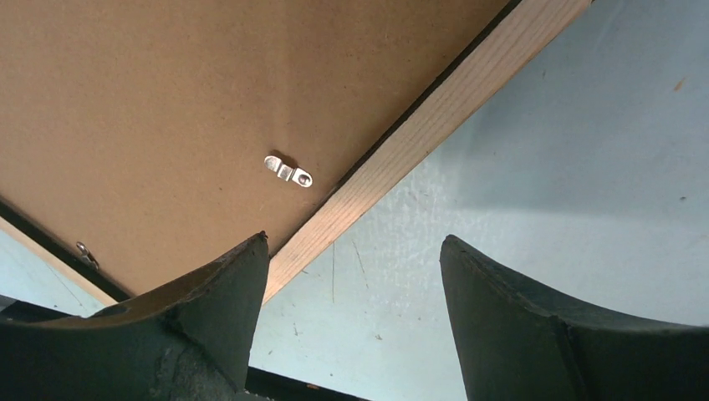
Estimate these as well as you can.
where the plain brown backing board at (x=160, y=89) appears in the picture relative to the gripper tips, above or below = above
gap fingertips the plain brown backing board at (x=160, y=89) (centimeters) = 11
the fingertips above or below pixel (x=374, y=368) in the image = above
